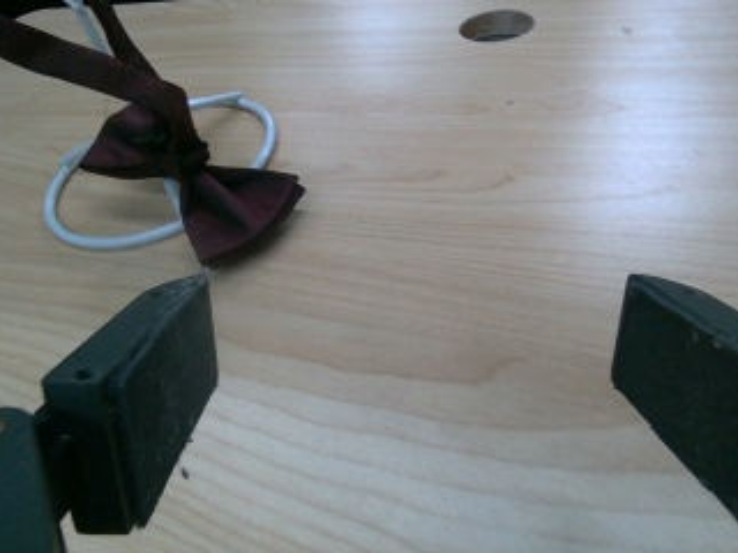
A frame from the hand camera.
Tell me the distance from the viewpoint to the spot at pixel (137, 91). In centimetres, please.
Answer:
about 20.2 cm
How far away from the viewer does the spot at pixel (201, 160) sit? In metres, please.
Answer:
about 0.230 m
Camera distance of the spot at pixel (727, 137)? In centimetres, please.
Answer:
about 22.0 cm
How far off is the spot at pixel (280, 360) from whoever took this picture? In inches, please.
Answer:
about 7.3 in
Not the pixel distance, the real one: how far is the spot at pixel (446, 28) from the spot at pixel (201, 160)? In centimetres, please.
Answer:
about 21.1 cm
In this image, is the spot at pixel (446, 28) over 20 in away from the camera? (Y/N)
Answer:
N
